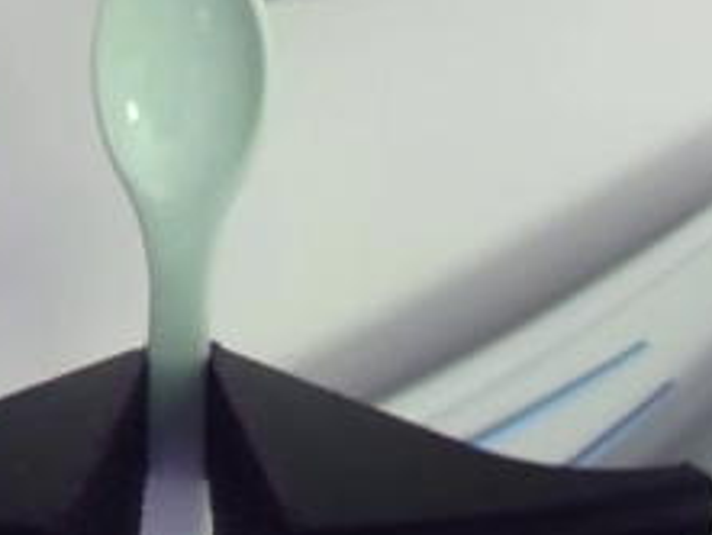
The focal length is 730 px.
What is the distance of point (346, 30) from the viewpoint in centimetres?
29.7

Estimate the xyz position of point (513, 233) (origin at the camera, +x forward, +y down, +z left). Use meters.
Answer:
(0.295, -0.012, -0.065)

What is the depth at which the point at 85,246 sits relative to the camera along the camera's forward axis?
0.769 ft

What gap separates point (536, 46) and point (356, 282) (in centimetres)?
15.5

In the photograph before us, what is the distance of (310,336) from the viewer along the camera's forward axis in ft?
0.829

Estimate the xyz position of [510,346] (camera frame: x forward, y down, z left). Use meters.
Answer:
(0.225, 0.025, -0.049)

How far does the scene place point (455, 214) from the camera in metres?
0.288

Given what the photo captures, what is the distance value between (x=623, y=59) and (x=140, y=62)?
1.039 ft

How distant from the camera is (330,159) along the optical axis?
0.276 metres

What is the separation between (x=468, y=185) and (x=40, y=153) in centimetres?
16.6

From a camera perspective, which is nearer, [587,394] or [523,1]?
[587,394]

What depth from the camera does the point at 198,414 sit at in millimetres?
97

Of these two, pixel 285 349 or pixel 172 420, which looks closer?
pixel 172 420

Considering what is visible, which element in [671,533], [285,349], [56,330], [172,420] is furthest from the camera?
[285,349]

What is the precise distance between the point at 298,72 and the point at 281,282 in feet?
0.283

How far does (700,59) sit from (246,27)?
1.194 ft

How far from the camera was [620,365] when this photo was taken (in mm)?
293

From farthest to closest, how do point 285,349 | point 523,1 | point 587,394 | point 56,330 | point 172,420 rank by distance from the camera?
point 523,1, point 587,394, point 285,349, point 56,330, point 172,420

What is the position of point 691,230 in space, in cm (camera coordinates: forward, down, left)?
(25.8, -1.0, -12.8)

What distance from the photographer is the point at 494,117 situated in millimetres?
310

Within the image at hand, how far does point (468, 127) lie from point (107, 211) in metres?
0.152

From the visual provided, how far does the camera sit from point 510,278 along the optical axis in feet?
0.946
